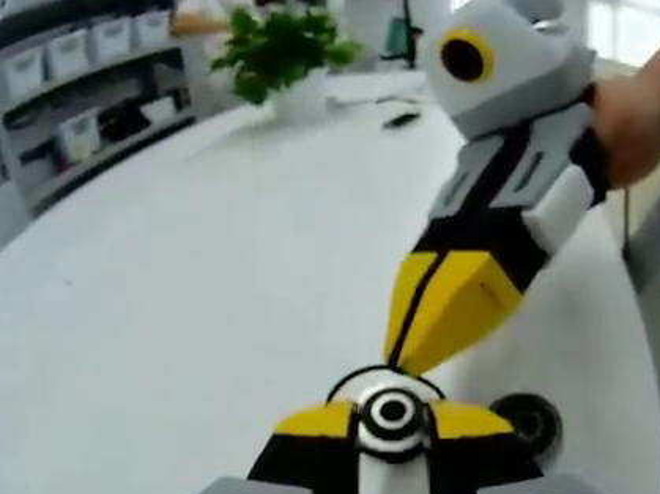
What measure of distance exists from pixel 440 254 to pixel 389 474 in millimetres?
108

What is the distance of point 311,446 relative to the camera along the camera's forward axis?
77mm

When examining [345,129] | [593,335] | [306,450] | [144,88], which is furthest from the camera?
[144,88]

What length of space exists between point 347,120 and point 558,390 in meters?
0.702

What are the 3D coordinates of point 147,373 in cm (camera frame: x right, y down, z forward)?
(-13.9, 9.1, 20.9)

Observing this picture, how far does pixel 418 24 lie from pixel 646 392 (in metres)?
5.092

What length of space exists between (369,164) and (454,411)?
41.2cm

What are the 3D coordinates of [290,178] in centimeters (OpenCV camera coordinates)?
(-5.7, -9.6, 46.8)

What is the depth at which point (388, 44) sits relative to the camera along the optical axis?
1.743 meters

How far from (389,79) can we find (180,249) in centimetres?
122.1

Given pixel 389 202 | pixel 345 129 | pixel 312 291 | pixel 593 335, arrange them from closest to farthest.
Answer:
pixel 593 335
pixel 312 291
pixel 389 202
pixel 345 129

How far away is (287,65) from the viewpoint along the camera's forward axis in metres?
0.666

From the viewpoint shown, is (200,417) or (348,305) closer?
(200,417)

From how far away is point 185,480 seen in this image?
0.458ft

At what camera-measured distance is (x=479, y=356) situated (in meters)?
0.177

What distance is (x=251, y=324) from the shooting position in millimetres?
236

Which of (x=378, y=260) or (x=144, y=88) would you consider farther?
(x=144, y=88)

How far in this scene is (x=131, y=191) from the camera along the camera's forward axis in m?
0.604

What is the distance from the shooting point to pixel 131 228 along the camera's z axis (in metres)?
0.437

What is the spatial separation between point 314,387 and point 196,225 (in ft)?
0.931

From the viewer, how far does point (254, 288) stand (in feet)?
0.889

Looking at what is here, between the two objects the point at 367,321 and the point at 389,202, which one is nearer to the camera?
the point at 367,321

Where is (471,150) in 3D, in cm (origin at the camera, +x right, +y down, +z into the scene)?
(7.7, -5.4, 16.7)
